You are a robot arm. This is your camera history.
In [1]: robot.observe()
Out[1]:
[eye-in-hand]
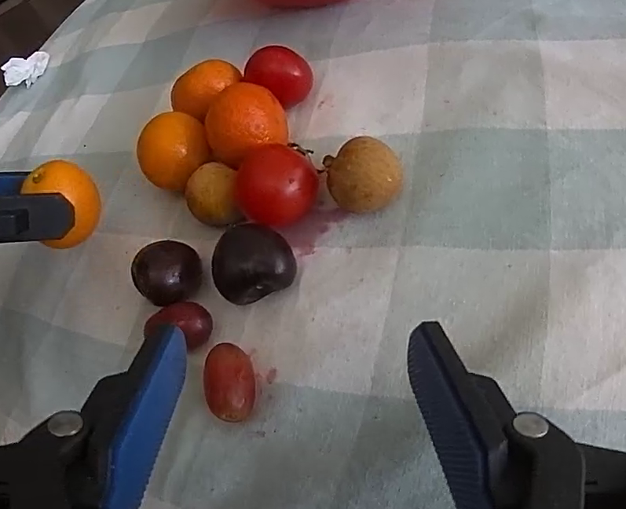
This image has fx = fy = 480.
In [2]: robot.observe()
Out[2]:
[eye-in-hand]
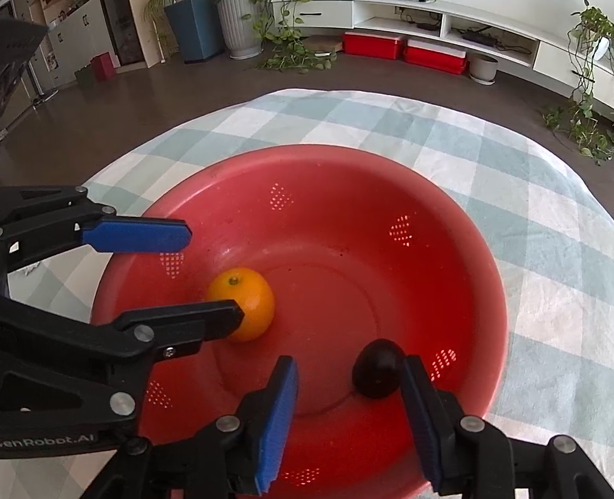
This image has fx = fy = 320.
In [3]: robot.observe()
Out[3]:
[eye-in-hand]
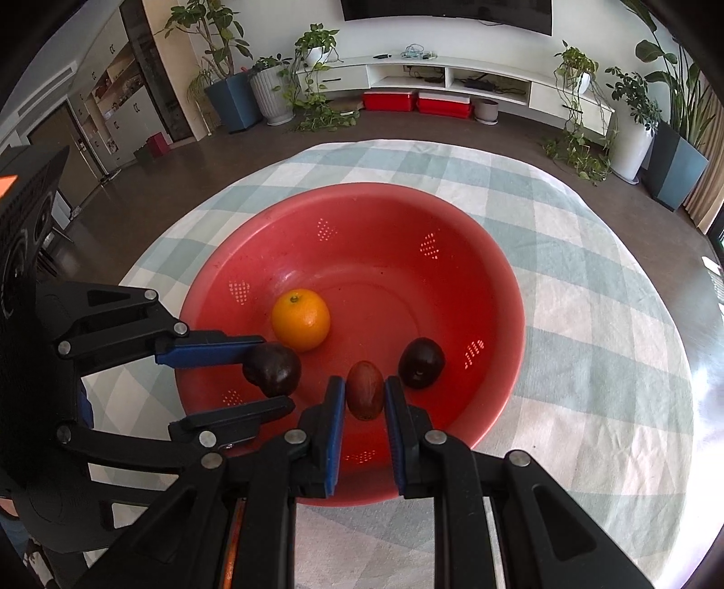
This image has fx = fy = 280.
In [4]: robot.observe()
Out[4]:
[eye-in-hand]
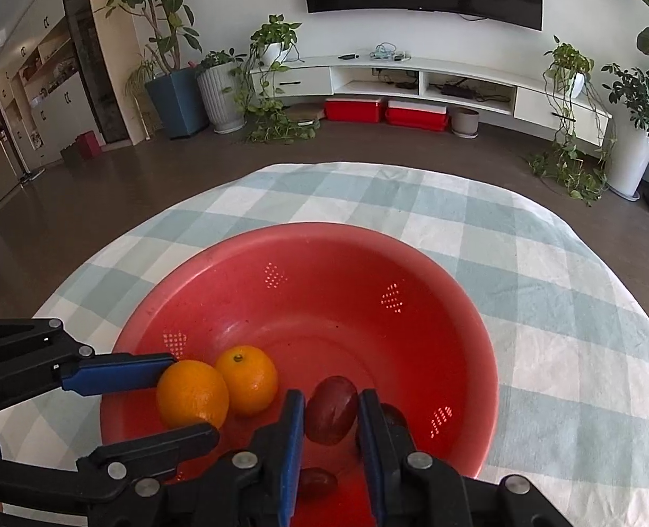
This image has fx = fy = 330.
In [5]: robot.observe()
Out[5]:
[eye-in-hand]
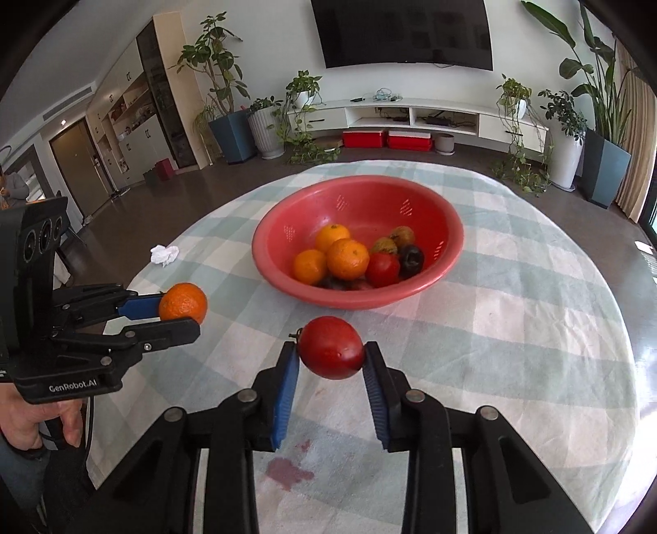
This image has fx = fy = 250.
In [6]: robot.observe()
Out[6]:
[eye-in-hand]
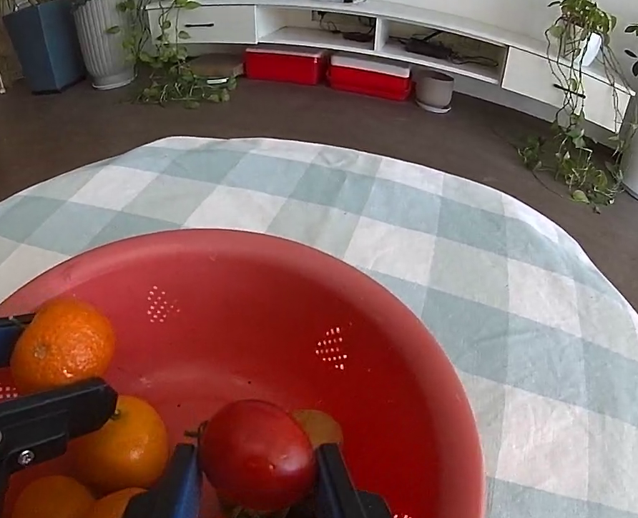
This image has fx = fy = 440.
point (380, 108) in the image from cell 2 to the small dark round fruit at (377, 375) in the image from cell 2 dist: 11.6 inches
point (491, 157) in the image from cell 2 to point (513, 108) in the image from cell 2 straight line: 57.5 inches
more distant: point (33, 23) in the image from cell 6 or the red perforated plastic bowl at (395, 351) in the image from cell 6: point (33, 23) in the image from cell 6
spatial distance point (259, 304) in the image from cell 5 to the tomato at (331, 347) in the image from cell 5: 6.2 inches
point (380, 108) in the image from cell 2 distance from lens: 12.9 inches
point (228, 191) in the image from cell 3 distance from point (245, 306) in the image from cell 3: 9.3 inches
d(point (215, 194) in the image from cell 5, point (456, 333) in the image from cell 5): 82.3 inches
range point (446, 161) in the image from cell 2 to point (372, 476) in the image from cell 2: 10.2 inches
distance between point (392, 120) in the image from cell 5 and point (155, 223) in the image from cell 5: 86.6 inches
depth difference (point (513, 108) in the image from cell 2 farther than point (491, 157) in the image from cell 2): 39.3 inches
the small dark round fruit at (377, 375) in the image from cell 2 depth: 5.4 inches
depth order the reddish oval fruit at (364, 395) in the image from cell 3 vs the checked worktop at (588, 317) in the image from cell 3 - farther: the checked worktop
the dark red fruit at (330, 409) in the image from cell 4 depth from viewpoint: 4.3 inches
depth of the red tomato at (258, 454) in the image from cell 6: 3.9 inches
